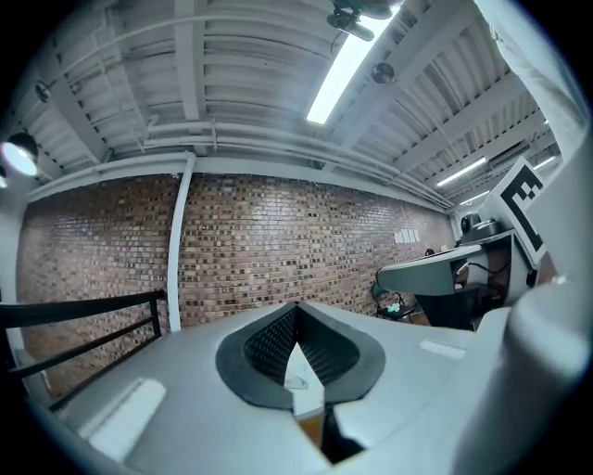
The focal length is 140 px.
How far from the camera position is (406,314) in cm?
132.6

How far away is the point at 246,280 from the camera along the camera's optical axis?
134.7 cm

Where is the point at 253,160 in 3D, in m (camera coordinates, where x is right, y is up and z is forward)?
(-0.603, 1.005, 1.743)

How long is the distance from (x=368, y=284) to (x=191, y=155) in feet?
9.467

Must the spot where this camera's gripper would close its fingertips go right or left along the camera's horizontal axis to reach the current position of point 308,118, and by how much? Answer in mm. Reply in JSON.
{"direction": "right", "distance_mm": 85}

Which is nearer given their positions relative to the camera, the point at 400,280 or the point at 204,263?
the point at 400,280

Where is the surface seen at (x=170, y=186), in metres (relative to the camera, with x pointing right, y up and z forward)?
(-1.518, 0.566, 1.280)

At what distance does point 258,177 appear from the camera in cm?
171.2

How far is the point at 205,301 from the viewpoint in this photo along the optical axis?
45.32 inches

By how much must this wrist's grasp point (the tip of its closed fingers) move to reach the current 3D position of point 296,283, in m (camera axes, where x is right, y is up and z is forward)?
(-0.025, -0.495, 1.403)

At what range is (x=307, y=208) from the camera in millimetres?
1831

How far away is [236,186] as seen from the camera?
1.576m

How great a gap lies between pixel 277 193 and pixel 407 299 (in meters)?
2.880

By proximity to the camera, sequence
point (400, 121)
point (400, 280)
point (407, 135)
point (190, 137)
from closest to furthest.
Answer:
point (400, 280)
point (190, 137)
point (400, 121)
point (407, 135)

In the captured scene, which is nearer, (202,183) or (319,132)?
(202,183)

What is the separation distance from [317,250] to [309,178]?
3.457 ft

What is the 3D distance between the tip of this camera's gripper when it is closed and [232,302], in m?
1.449

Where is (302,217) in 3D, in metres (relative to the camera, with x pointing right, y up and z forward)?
(0.063, 0.215, 1.768)

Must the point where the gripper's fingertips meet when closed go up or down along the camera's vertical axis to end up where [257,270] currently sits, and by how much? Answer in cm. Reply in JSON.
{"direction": "down", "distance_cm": 32.5}

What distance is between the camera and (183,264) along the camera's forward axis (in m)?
1.166

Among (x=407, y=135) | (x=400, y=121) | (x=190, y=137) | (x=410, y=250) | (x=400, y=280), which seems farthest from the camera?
(x=410, y=250)

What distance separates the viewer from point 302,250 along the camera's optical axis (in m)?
1.649

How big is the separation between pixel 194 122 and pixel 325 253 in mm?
2098

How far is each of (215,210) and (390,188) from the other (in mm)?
3371

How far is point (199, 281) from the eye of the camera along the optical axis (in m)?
1.183

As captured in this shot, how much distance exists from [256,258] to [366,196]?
213.8 cm

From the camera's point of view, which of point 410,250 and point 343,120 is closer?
point 343,120
